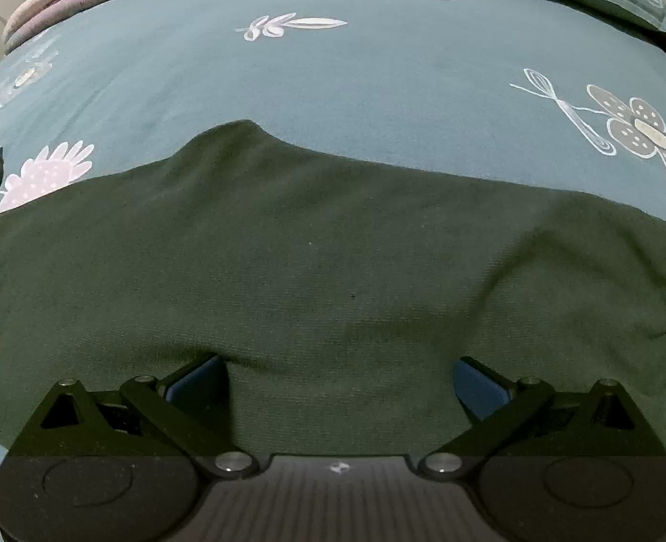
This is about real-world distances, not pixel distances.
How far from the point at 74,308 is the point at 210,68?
0.245 meters

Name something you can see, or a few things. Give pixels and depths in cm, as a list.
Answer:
- teal flowered bedsheet (352,66): 26.1 cm
- dark green garment (352,258): 16.1 cm

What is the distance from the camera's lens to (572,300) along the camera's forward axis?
0.140 metres

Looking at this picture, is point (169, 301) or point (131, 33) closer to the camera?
point (169, 301)

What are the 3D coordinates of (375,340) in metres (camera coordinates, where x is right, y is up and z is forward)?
(0.017, -0.028, 0.142)

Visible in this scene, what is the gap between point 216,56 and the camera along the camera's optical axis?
0.293 m

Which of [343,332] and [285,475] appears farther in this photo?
[343,332]

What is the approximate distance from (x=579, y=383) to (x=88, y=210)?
0.287 m

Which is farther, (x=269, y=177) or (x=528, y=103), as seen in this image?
(x=528, y=103)

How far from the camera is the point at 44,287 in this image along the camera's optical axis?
6.34 inches

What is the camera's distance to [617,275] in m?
0.141

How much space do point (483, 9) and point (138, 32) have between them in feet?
1.629

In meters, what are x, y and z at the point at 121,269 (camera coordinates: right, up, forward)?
(-0.112, 0.001, 0.164)

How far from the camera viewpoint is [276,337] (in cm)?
14.4

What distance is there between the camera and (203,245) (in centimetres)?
16.8

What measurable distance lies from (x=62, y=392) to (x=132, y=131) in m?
0.241

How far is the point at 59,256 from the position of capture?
0.173 meters

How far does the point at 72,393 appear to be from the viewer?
0.230 ft
